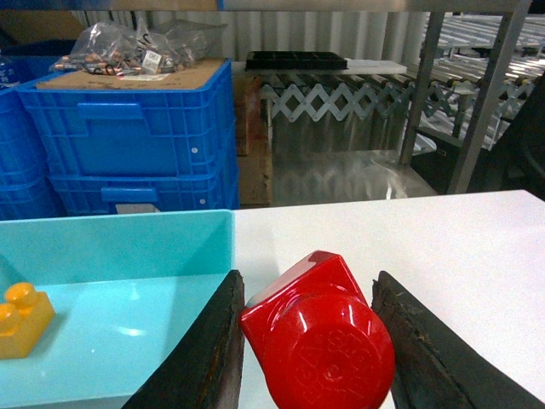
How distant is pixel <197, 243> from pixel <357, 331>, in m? Approximately 0.397 m.
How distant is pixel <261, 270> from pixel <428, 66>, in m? Approximately 1.126 m.
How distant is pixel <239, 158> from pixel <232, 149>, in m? Approximately 0.154 m.
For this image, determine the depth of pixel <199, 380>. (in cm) Approximately 6.2 cm.
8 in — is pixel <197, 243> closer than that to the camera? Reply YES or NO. NO.
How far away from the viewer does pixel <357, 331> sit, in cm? Approximately 6.9 cm.
